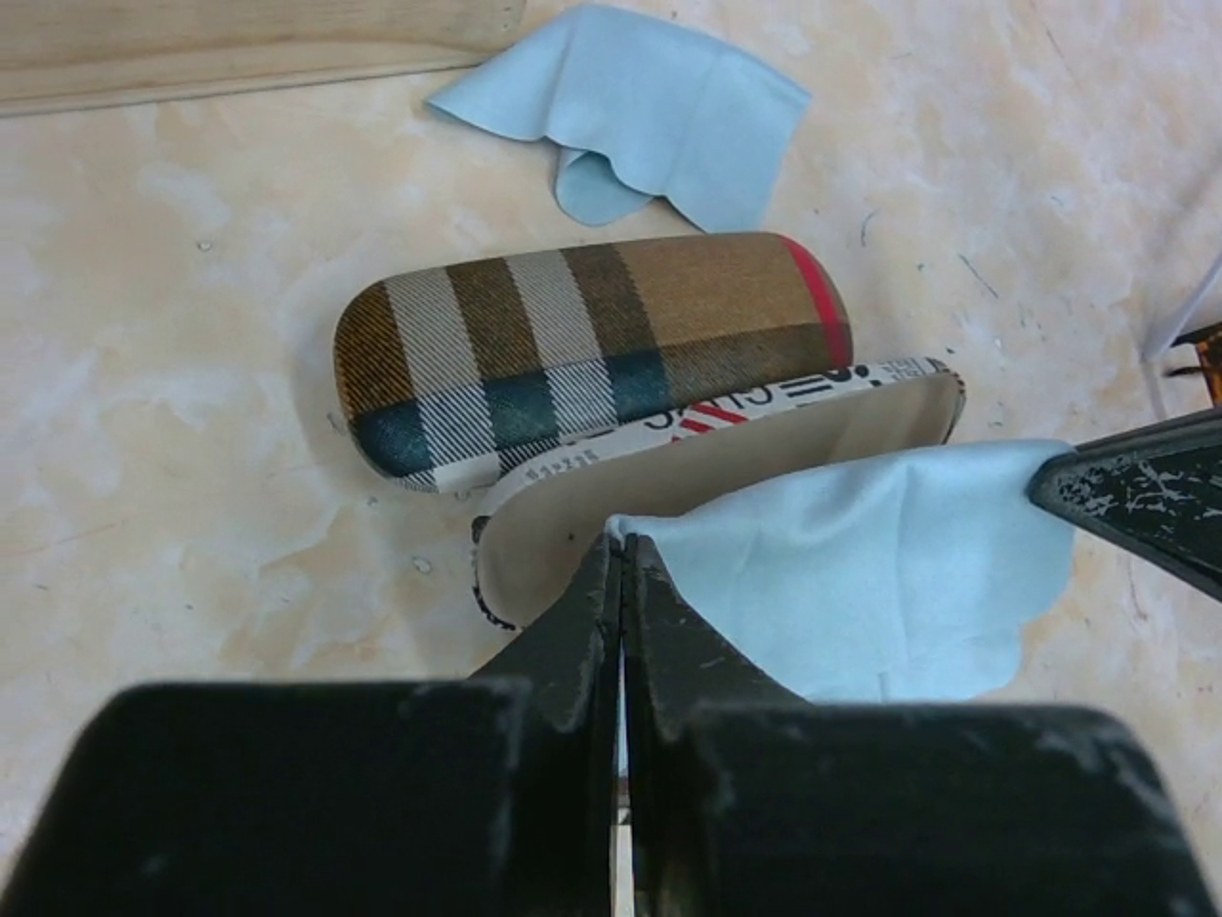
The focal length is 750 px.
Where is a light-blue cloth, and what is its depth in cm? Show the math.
Position in the image: (655, 109)
Edge pixels: (486, 64), (774, 181)
Apparent size = sqrt((774 - 486)^2 + (181 - 64)^2) = 311 px
Physical size: about 10.9 cm
Depth = focal length * physical size / apparent size = 750 * 10.9 / 311 = 26.3 cm
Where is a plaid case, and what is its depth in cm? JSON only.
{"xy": [482, 363], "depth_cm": 19.0}
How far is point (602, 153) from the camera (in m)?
0.25
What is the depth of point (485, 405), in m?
0.19
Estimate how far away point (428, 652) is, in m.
0.21
